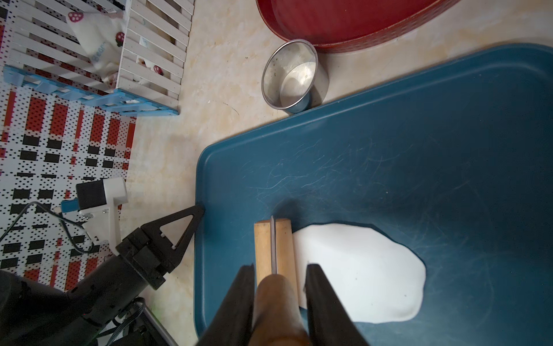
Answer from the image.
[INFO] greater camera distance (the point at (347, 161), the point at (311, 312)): the point at (347, 161)
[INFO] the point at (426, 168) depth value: 6.2 in
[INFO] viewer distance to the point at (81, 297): 8.3 in
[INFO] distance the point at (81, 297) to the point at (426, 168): 14.3 in
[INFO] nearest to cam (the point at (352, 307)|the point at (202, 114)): the point at (352, 307)
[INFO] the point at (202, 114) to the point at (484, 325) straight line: 15.7 in
